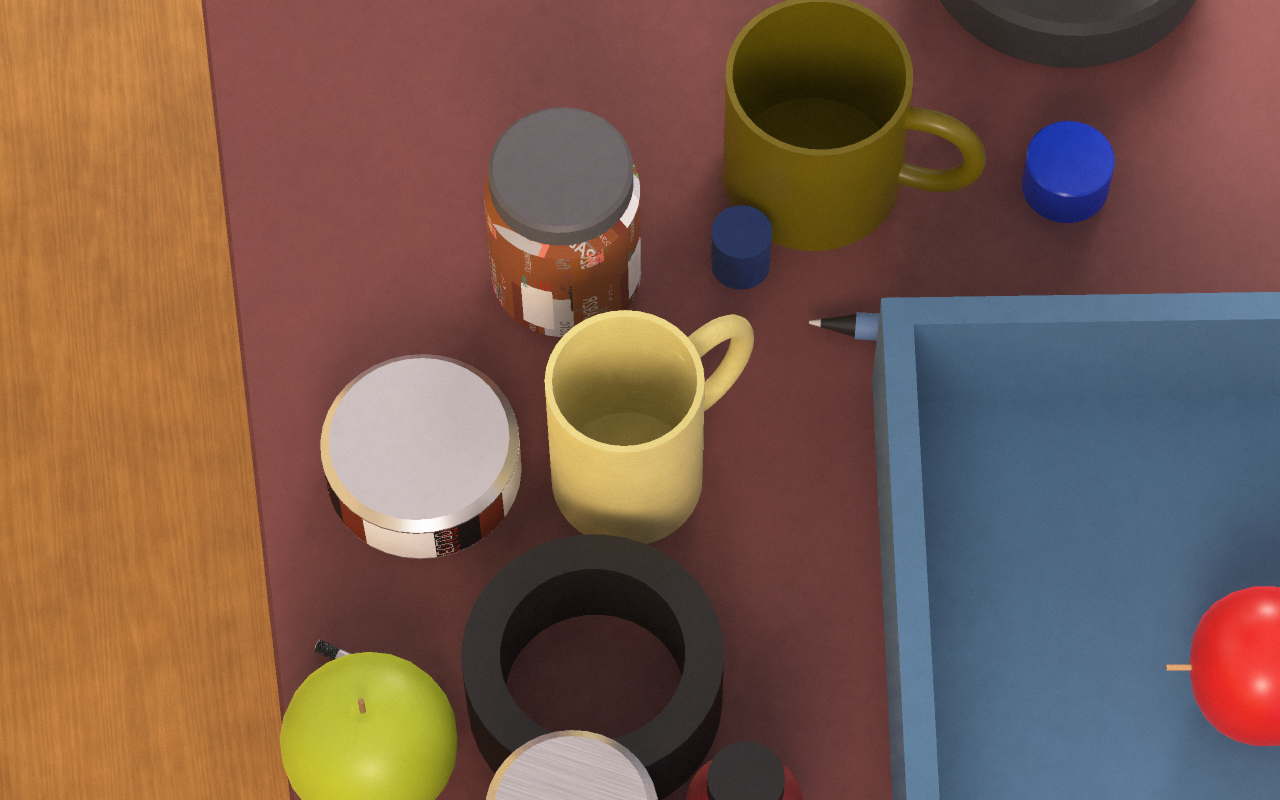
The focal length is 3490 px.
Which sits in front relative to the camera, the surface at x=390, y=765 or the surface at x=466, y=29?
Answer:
the surface at x=390, y=765
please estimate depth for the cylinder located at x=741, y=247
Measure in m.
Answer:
1.53 m
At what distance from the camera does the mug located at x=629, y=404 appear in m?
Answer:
1.52 m
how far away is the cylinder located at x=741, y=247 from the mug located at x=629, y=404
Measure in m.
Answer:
0.09 m
